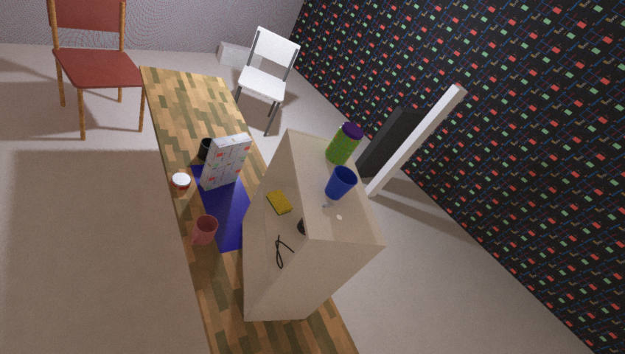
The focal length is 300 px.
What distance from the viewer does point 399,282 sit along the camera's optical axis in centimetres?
248.6

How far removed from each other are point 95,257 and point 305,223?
1.49 m

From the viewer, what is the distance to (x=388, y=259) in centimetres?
261.1

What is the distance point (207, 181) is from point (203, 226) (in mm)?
215

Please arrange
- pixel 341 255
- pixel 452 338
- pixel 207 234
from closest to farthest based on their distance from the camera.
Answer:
1. pixel 341 255
2. pixel 207 234
3. pixel 452 338

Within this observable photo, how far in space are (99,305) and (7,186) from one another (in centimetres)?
90.2

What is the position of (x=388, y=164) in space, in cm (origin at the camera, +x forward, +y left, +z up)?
(282.5, -73.0, 11.6)

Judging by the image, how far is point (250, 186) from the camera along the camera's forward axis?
1550 millimetres

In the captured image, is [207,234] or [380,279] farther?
[380,279]

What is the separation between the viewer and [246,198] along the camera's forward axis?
1484 millimetres

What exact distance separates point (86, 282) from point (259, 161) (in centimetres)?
108.4

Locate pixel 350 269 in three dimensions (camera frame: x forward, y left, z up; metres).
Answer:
(0.913, -0.117, -0.286)

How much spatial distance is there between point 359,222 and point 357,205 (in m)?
0.07

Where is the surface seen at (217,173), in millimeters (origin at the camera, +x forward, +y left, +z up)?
(1361, 436, 15)

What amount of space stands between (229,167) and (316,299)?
71.4 centimetres

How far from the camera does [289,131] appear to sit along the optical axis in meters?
1.02

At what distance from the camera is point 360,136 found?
3.072ft

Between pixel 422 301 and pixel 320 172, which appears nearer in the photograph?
pixel 320 172

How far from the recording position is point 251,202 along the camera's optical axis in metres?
1.27

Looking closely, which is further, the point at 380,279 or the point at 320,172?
the point at 380,279

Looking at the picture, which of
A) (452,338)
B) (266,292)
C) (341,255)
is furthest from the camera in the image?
(452,338)

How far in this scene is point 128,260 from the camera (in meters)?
1.69

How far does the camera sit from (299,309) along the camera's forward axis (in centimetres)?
109.4
